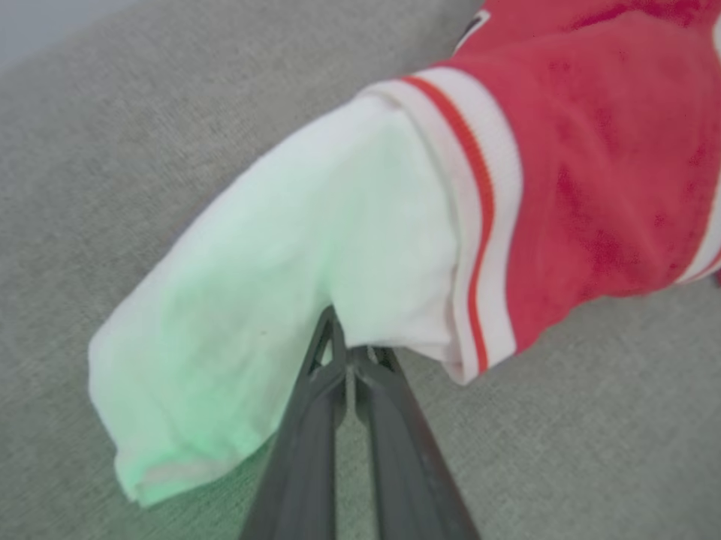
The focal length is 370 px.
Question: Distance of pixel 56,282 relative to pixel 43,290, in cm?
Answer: Best guess: 0.5 cm.

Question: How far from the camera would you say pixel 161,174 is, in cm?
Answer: About 14.5 cm.

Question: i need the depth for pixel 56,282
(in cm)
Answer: Estimated at 13.4 cm.

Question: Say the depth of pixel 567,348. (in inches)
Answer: Close to 5.6 in.

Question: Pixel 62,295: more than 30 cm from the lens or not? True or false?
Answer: False

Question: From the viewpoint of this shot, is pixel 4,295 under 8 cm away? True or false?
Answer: False

